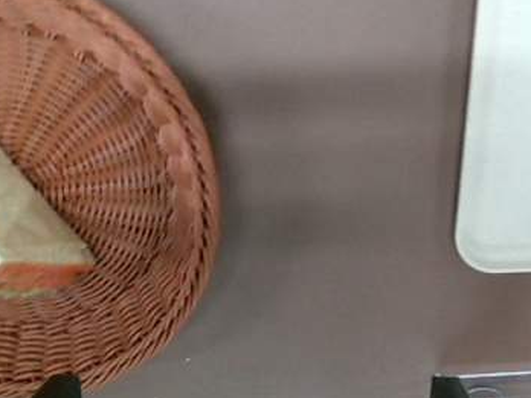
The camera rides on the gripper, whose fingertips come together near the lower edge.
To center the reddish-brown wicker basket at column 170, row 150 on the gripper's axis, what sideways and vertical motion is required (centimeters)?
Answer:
7.4 to the left / 4.4 up
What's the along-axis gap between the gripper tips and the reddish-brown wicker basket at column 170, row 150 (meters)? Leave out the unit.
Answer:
0.231
